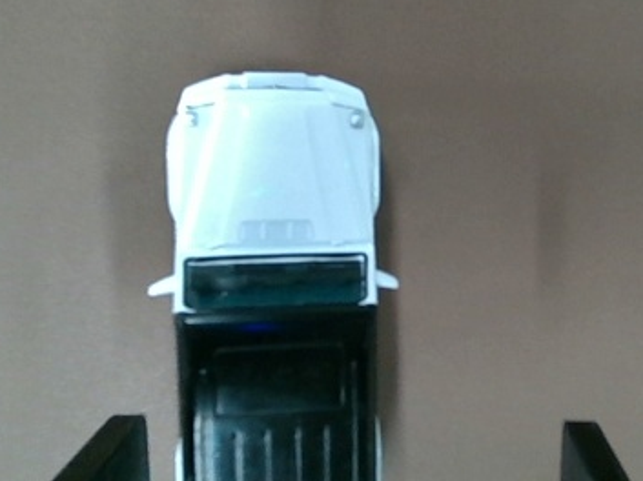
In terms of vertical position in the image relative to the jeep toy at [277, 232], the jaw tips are further down.
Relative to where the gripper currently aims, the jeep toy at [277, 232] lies 20 mm left and 46 mm up.
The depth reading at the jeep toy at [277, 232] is 167 mm.
